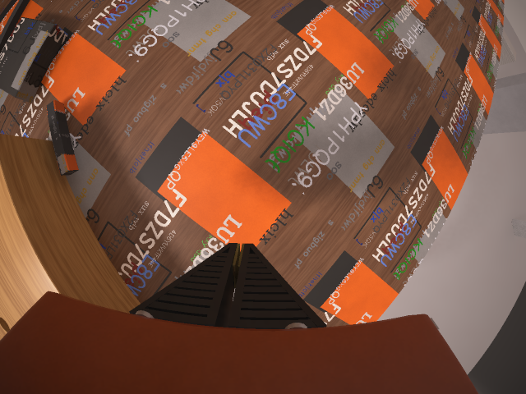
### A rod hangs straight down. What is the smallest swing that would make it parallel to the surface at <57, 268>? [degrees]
About 0 deg.

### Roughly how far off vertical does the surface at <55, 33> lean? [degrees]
About 1 deg.

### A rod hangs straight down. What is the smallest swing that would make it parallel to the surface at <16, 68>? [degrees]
About 90 deg.

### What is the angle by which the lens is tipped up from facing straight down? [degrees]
About 11 deg.

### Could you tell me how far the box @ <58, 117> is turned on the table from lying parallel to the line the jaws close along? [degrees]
About 69 deg.

